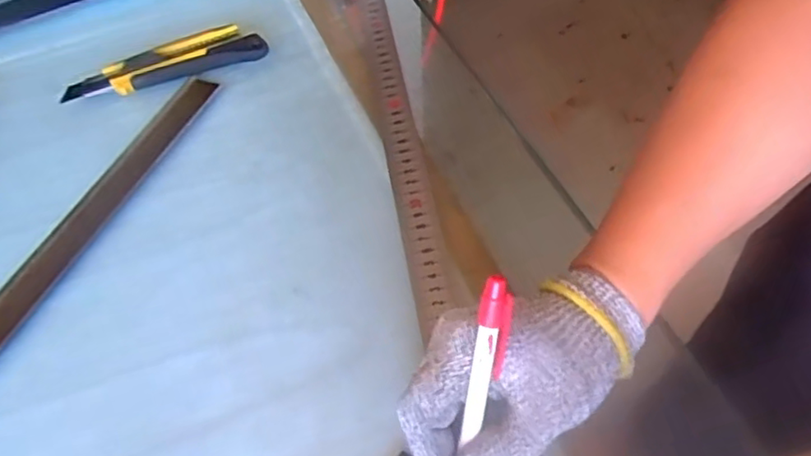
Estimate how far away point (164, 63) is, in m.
0.522
